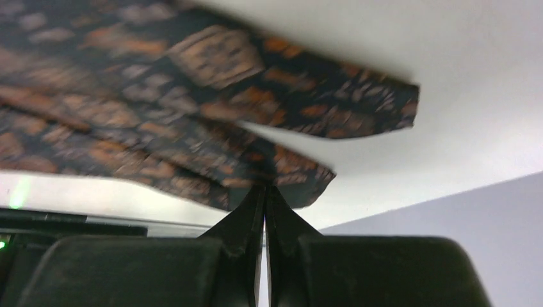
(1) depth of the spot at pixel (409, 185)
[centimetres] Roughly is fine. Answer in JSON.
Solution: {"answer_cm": 17}
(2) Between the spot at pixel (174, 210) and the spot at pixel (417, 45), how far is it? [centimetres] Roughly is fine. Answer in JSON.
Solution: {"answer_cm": 18}
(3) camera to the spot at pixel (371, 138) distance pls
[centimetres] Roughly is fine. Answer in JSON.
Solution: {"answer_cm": 11}
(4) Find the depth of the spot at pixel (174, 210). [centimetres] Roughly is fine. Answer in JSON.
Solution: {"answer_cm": 20}
